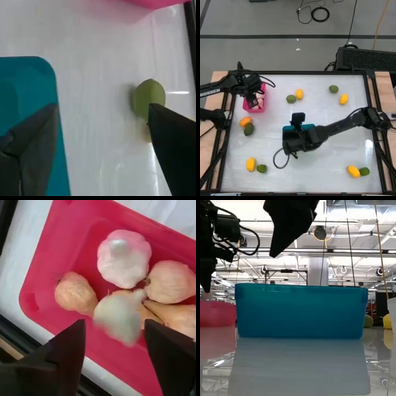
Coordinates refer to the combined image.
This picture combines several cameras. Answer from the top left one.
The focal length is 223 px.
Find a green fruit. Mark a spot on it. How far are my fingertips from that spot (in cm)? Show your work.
Where the fingertips would meet: at (105, 111), depth ≈ 10.9 cm
Green fruit: at (149, 98), depth ≈ 31.8 cm
Forward = object depth − fingertip depth = 31.8 − 10.9 = 20.9 cm
Right of the fingertips ≈ 8.3 cm
Down from the fingertips ≈ 1.6 cm
Total distance = √(forward² + right² + down²) = √(20.9² + 8.3² + 1.6²) = 22.5 cm
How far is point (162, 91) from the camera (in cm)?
33.3
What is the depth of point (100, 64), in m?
0.32
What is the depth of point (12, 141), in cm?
6.6
